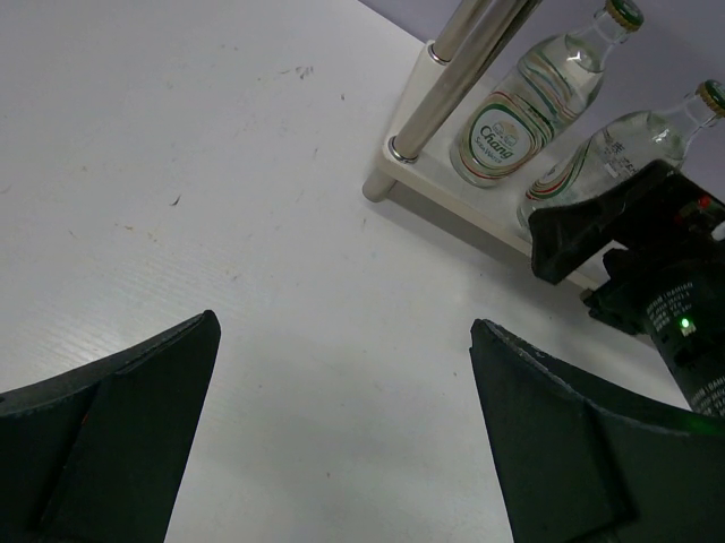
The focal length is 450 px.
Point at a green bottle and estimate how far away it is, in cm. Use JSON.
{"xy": [552, 85], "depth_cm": 31.5}
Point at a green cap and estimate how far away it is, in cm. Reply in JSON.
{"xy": [706, 93], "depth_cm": 28.4}
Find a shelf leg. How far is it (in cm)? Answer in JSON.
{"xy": [378, 183], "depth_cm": 41.2}
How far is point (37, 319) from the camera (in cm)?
28.5
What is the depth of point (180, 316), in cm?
32.1
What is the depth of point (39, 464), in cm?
6.9
